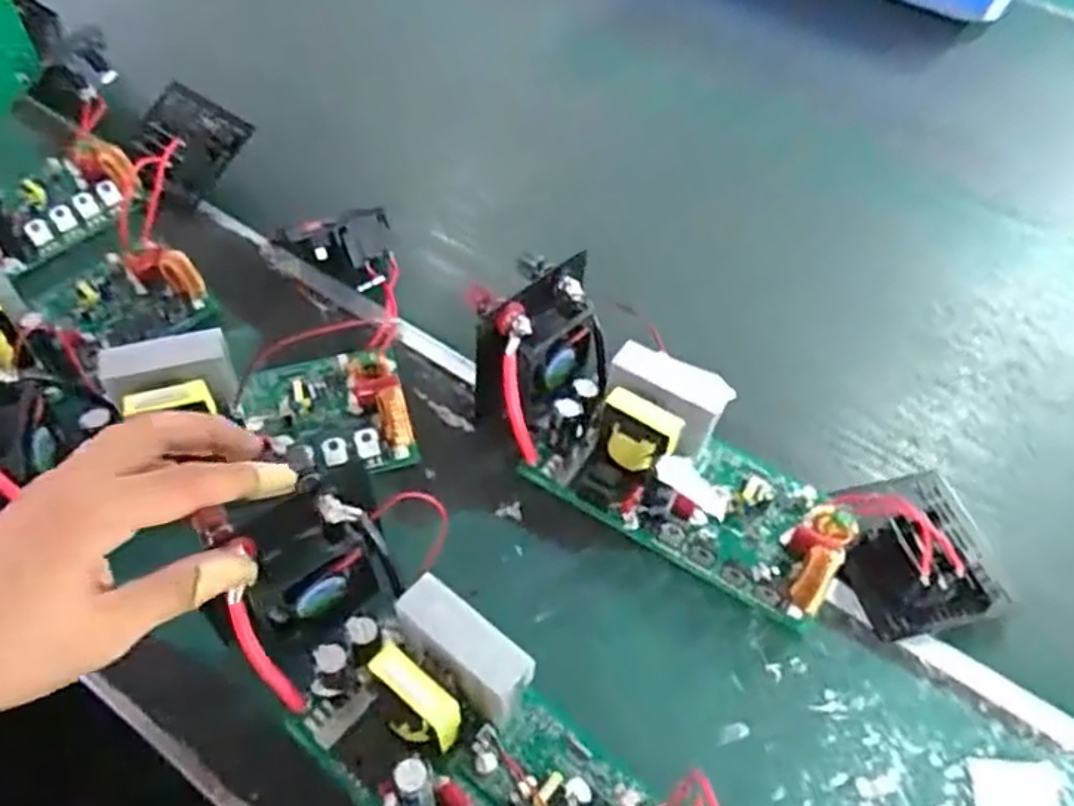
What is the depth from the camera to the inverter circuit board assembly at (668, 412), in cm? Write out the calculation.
Edges: (469, 293), (986, 615)
True span across the view ≈ 34.3 cm
Apparent span = √((986 − 469)² + (615 − 293)²) = 609 px
Focal length ≈ 830 px
Depth = focal length × true span / apparent span = 830 × 34.3 / 609 = 46.7 cm
